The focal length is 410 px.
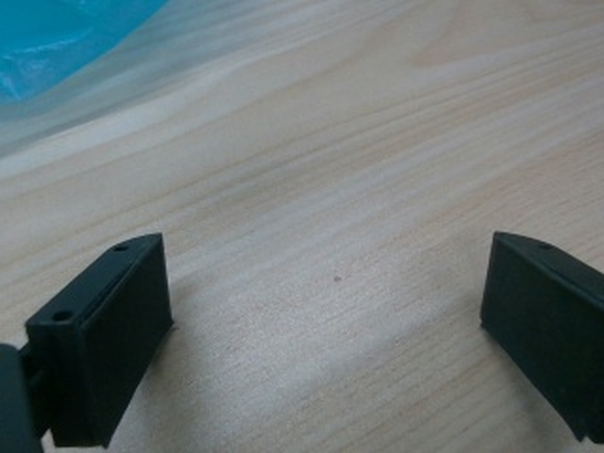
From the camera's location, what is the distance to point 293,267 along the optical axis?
0.112 meters

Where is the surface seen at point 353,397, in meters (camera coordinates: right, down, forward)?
(0.012, 0.040, 0.095)

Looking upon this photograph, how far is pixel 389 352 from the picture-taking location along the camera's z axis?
101 mm

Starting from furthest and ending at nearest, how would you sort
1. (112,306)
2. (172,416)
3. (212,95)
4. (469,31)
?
(469,31)
(212,95)
(172,416)
(112,306)

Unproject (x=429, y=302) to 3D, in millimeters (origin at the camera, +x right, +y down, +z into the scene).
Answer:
(33, 20, 107)

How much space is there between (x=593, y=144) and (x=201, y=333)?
136 millimetres

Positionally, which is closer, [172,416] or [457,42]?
[172,416]

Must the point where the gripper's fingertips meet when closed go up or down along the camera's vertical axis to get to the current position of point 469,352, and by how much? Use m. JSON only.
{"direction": "down", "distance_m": 0.023}

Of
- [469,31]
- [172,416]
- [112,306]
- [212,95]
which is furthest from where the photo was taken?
[469,31]

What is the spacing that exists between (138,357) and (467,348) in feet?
0.250

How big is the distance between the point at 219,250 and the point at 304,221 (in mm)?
25

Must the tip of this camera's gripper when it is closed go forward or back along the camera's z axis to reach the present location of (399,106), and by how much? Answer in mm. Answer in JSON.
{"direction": "forward", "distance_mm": 28}

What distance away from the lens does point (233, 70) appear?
149 millimetres

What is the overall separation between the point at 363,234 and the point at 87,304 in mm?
75

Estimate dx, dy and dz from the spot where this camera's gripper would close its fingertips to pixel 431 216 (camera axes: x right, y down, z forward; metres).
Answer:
(0.030, -0.011, 0.007)

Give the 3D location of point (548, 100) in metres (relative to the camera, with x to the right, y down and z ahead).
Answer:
(0.087, -0.044, 0.145)

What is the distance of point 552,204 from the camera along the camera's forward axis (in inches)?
4.85

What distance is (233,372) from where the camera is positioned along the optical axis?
0.097 m

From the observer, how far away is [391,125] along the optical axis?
13.8cm

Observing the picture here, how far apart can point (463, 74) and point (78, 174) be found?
5.38 inches

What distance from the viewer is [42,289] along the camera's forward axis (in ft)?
0.349

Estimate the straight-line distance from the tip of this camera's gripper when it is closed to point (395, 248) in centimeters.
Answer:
1.9

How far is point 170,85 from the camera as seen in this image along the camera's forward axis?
0.475 ft

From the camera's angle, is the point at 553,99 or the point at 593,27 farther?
the point at 593,27

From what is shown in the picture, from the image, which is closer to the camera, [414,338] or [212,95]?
[414,338]

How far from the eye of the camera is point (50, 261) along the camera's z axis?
11.0cm
